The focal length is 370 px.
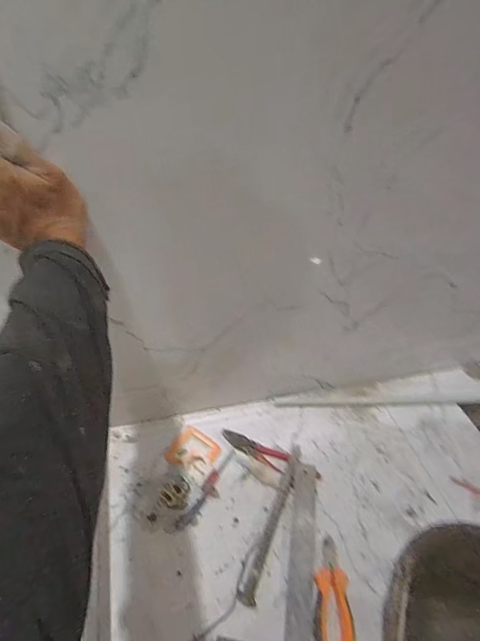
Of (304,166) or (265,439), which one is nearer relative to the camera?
(304,166)

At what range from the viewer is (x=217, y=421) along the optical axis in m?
0.75

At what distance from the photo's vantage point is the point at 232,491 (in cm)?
65.3

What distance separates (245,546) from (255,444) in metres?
0.17

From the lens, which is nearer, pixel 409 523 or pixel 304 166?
pixel 304 166

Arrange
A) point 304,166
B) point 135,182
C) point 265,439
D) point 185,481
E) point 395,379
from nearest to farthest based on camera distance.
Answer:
point 135,182 < point 304,166 < point 185,481 < point 265,439 < point 395,379

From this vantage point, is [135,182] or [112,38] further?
[135,182]

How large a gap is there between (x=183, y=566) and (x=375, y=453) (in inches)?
15.97

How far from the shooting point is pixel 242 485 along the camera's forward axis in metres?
0.66

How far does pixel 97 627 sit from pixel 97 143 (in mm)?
609

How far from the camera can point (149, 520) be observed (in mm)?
606

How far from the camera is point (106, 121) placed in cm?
35.9

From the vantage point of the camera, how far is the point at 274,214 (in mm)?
521

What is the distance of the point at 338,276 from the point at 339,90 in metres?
0.26

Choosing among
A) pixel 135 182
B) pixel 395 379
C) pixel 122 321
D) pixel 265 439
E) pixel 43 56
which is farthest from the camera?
pixel 395 379

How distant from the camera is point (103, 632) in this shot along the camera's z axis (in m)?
0.50

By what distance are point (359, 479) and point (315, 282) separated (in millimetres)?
383

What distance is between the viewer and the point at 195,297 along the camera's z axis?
579 mm

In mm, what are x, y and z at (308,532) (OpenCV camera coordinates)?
(111, 342, 613)

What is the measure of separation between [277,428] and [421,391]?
36.4 centimetres

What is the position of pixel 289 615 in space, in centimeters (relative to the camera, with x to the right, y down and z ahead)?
(6.8, 41.3, 53.3)

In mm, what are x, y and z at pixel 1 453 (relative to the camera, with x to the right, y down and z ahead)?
(-144, 80, 223)

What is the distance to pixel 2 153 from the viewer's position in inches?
12.92
